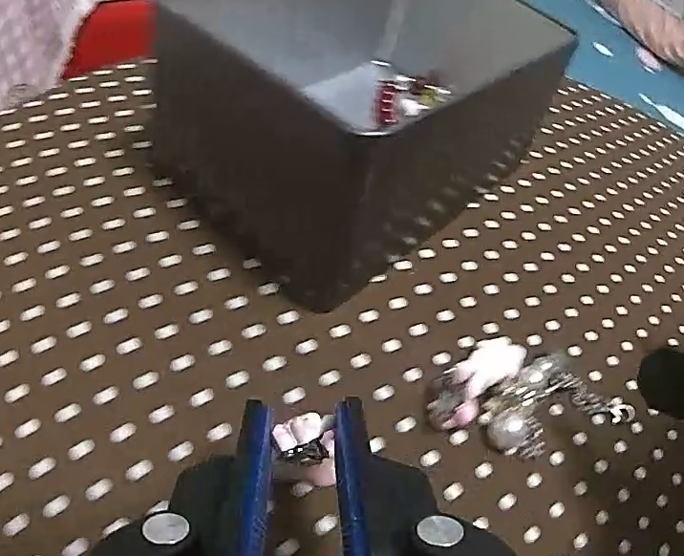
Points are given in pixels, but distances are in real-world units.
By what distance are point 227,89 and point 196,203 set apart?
55 mm

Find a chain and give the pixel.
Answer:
[506,395]

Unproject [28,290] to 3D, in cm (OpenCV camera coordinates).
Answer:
(-9.7, 0.4, 16.5)

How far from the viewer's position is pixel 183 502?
3.44 inches

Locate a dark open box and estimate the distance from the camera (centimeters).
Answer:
[363,165], 14.0 centimeters

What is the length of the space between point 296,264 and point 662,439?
13.9 cm

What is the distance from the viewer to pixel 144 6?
1.019 metres

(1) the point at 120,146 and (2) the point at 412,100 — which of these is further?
(2) the point at 412,100

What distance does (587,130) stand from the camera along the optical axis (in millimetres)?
300

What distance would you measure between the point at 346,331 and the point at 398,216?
0.039 m

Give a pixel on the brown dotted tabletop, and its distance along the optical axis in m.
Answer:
[19, 299], 0.162 m

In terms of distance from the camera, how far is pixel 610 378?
0.626 feet

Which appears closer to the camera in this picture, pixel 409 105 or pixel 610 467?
pixel 610 467

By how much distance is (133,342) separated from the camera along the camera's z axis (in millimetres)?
163

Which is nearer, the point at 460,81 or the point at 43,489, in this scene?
the point at 43,489

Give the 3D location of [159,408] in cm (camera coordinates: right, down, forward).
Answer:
(-4.9, 3.5, 15.2)

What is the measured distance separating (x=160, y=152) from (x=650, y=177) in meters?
0.247

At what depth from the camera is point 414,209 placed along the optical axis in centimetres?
18.2

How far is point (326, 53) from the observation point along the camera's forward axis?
0.255 metres

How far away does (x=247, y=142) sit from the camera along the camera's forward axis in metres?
0.162
